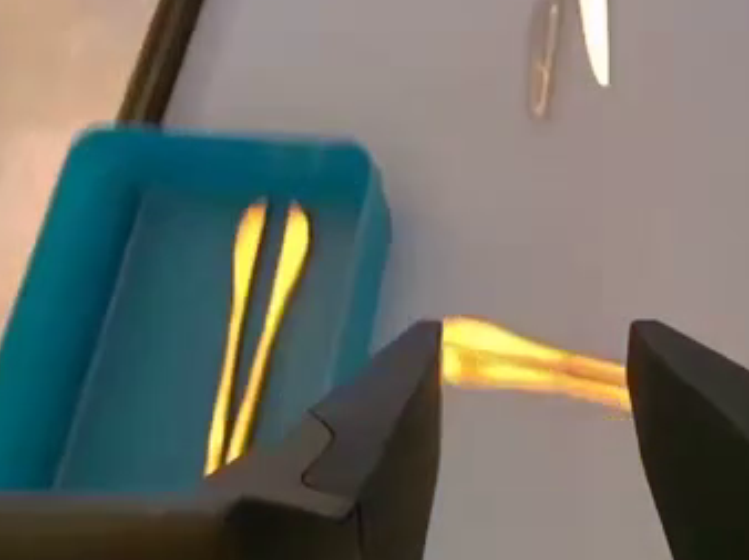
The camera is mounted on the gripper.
Teleop check — nudging the hand 10 cm forward, would it still be short of the lone brown utensil at (x=526, y=364)? Write 1 for yes and 0 for no.
1
